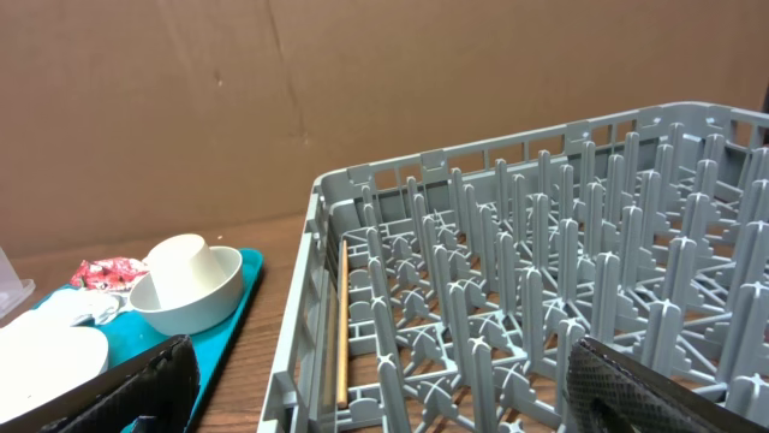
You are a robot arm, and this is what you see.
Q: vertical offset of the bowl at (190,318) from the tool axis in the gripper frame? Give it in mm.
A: Down: 185 millimeters.
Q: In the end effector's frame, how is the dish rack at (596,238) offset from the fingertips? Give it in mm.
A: Right: 206 millimeters, down: 105 millimeters, forward: 261 millimeters.
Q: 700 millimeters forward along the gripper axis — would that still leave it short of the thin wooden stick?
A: Nope.
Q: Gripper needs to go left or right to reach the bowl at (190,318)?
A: Left.
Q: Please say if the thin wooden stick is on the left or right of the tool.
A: Left.
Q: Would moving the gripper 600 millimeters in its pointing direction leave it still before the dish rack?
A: Nope.
